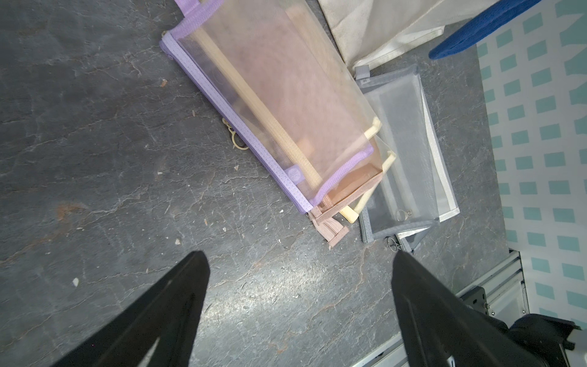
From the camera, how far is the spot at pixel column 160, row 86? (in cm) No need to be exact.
22 cm

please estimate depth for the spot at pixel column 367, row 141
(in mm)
251 mm

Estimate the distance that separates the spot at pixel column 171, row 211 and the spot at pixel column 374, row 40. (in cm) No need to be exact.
33 cm

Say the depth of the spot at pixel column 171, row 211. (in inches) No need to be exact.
8 in

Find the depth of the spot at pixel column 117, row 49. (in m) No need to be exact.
0.20 m

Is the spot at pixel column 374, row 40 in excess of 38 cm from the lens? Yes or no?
no

